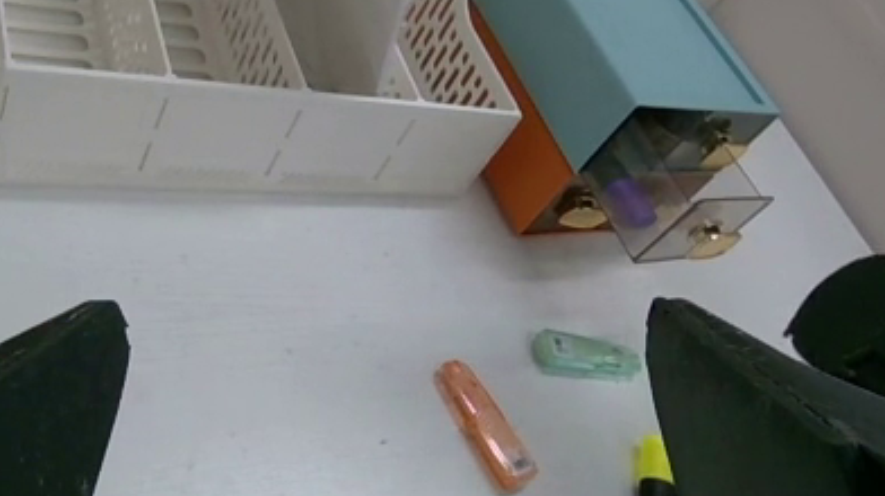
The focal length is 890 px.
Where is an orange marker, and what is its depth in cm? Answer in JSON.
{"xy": [470, 402], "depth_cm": 52.5}
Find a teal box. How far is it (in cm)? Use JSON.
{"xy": [606, 39], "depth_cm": 58.7}
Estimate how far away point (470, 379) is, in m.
0.537
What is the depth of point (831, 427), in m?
0.088
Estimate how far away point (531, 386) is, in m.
0.571
